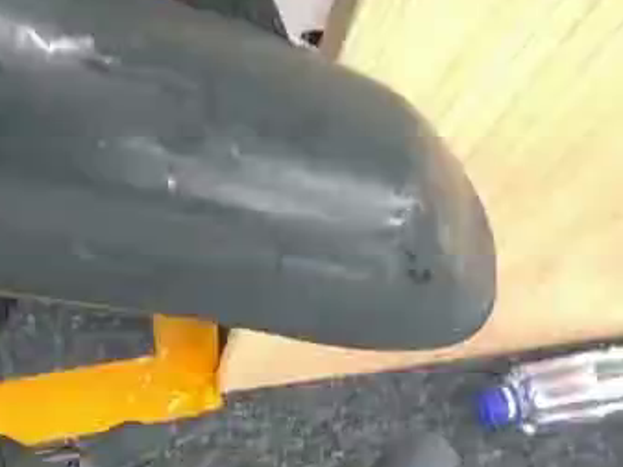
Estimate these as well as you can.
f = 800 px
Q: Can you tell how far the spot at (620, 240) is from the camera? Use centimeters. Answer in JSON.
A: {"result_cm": 46.3}
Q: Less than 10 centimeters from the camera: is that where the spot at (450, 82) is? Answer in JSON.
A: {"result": false}
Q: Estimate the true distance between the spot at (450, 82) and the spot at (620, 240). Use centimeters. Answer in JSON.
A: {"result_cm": 24.9}
